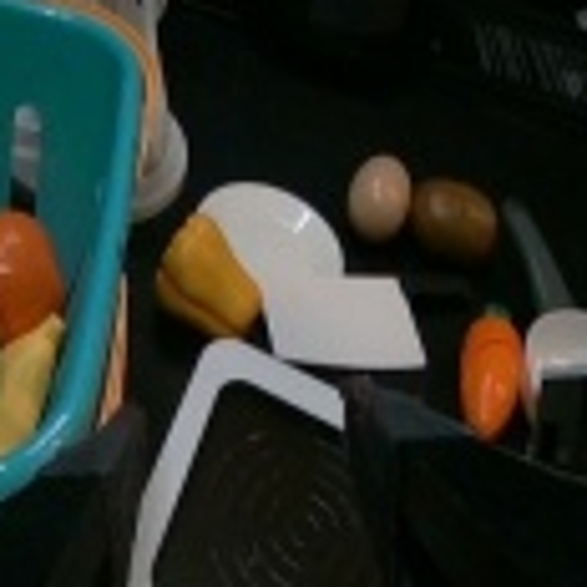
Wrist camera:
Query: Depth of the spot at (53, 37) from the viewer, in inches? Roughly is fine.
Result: 15
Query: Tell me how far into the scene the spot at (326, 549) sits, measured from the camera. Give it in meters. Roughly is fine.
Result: 0.34
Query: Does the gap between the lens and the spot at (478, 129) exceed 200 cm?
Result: no
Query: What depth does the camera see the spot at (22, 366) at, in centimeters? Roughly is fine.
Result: 35
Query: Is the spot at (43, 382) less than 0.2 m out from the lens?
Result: no
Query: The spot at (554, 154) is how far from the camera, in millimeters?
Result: 742
